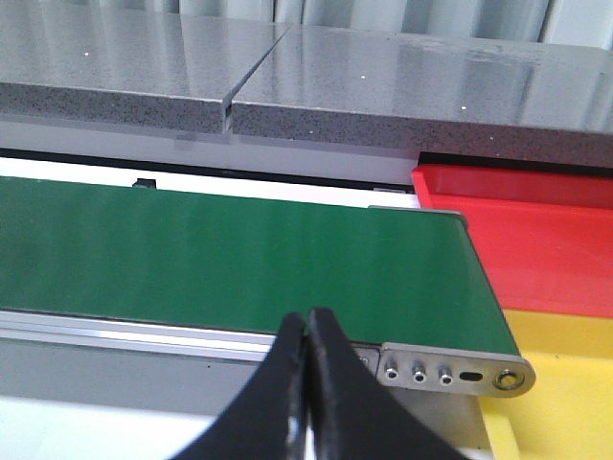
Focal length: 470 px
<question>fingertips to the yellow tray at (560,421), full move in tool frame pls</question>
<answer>156 mm right, then 150 mm down, then 136 mm forward.</answer>
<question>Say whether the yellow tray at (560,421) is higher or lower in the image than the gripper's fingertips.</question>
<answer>Lower.</answer>
